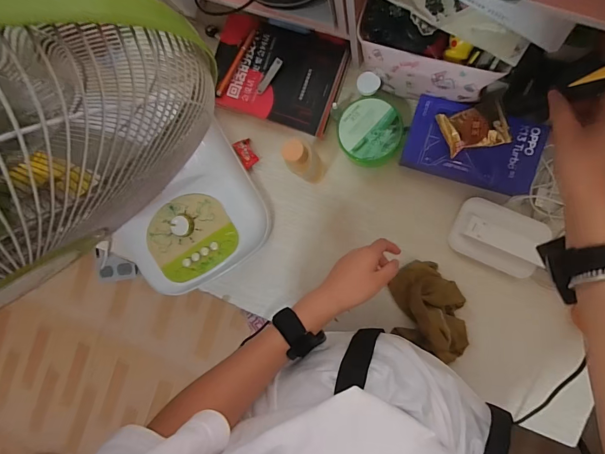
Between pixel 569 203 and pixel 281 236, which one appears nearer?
pixel 569 203

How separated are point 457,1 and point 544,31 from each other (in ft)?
0.335

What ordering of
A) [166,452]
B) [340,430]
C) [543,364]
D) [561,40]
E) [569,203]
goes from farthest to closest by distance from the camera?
[543,364] → [561,40] → [569,203] → [340,430] → [166,452]

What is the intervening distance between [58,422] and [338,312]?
1789 mm

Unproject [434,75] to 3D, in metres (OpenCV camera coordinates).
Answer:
(0.171, -0.197, 0.457)

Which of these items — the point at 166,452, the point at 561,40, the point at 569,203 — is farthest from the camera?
the point at 561,40

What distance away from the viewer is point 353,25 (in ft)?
1.511

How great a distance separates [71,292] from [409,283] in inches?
60.82

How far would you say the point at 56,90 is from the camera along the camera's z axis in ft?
1.037

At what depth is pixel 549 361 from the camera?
53.8 centimetres

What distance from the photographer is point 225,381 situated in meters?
0.360

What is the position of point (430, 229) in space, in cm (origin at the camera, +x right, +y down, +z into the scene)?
(20.5, 0.4, 56.4)

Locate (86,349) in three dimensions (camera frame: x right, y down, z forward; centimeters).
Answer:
(-90.2, 51.2, 156.6)

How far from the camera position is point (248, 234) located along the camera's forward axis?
23.16 inches

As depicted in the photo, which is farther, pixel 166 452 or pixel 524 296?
pixel 524 296

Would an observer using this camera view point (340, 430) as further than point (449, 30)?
No

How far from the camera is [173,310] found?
1.461 m

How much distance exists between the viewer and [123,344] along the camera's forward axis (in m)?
1.532

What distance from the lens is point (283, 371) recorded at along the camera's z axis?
420mm

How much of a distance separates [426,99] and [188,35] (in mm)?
372

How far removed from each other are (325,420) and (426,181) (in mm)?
392

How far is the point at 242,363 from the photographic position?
0.368 meters

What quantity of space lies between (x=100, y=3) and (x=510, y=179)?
499 millimetres
